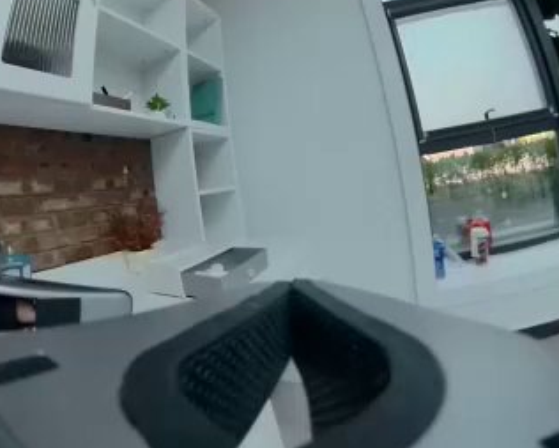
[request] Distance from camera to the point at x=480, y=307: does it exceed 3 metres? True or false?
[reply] false
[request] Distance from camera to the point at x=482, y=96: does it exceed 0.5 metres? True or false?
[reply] true
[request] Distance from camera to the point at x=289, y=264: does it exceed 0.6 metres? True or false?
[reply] true
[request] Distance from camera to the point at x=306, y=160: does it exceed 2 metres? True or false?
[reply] false
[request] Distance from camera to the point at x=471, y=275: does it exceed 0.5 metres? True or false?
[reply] true
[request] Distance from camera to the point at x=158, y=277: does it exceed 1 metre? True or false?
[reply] false
